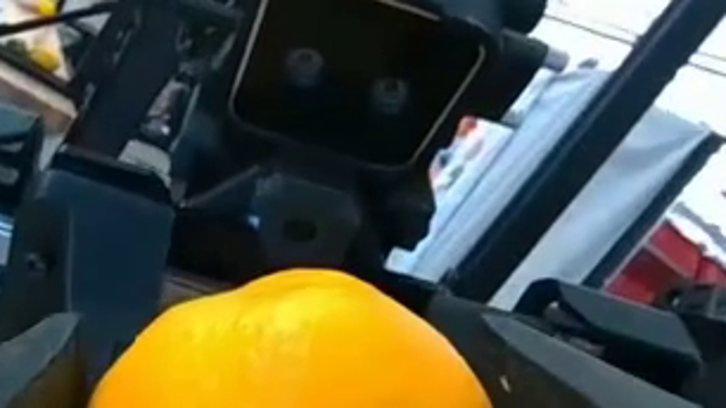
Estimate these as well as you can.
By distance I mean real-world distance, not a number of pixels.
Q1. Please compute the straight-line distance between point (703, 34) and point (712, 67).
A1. Approximately 369.6 centimeters

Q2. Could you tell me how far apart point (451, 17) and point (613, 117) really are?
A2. Approximately 58.4 centimeters

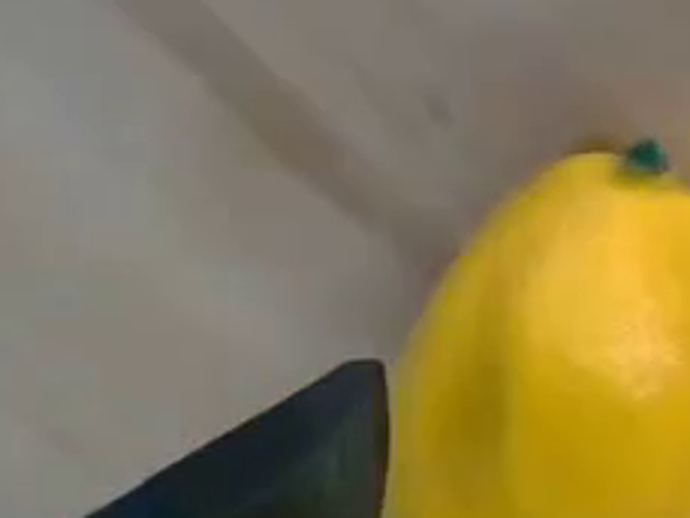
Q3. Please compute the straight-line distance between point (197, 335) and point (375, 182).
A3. Approximately 4.7 centimeters

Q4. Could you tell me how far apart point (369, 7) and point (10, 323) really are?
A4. Approximately 9.7 centimeters

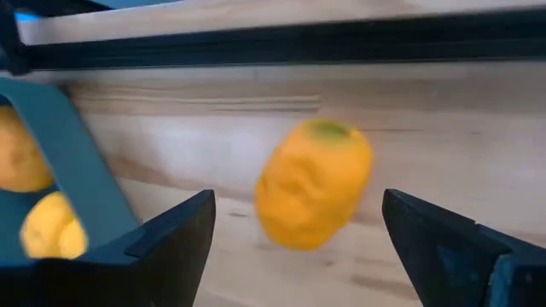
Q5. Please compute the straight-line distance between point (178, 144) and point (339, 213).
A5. Approximately 14.4 centimeters

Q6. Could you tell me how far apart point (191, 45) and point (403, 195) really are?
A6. Approximately 16.0 centimeters

